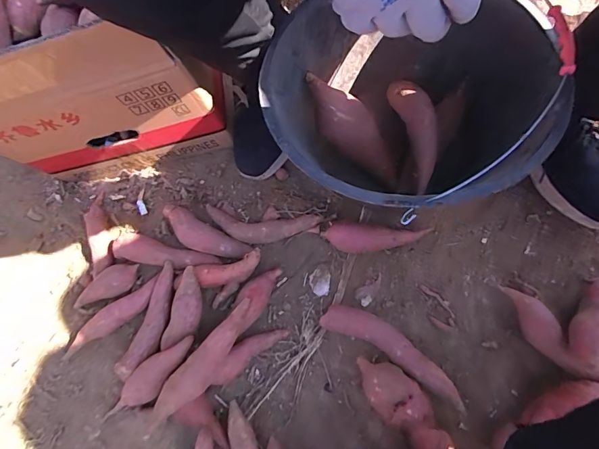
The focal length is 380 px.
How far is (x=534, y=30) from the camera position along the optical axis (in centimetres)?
42.5

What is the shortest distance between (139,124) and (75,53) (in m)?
0.134

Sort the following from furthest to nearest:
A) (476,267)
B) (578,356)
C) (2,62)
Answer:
(476,267) → (578,356) → (2,62)

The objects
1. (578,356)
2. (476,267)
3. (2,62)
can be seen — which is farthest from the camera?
(476,267)

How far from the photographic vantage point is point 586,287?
484 mm

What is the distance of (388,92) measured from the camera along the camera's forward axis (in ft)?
1.830

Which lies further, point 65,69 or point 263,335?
point 263,335

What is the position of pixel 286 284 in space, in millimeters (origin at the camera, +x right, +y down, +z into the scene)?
(-18, 83, 528)

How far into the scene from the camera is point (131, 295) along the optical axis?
20.27 inches

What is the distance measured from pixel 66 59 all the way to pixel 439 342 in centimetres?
51.5

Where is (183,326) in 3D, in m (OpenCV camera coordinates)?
(-0.144, 0.126, 0.476)

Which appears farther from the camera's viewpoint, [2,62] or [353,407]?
[353,407]

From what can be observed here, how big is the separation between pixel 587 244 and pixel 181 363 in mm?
542

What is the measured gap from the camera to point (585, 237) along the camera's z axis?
20.06 inches

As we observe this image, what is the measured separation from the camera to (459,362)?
0.475m

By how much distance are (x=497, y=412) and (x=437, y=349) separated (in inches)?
3.60

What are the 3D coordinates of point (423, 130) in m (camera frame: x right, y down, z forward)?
(0.154, -0.117, 0.477)

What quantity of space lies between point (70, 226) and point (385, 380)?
50.6 centimetres

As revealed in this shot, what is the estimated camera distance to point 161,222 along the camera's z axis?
0.562m

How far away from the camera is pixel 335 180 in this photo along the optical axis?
38.1 cm

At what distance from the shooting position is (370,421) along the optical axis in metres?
0.458

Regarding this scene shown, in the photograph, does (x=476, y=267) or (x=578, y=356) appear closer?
(x=578, y=356)

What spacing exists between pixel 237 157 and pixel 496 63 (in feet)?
1.190
